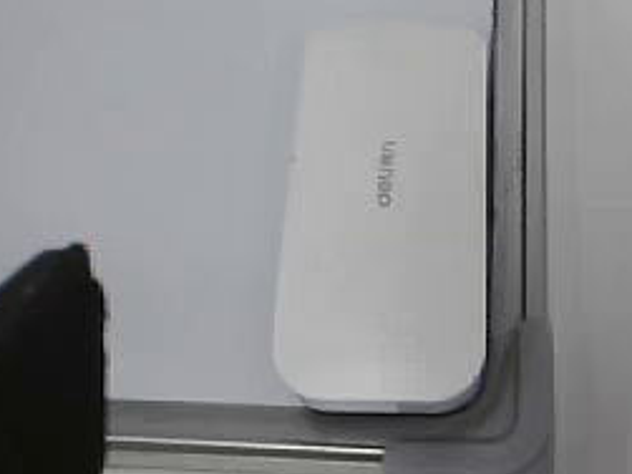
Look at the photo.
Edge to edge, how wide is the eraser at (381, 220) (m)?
Best guess: 0.062 m.

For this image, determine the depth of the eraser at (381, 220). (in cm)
37.4 cm from the camera.

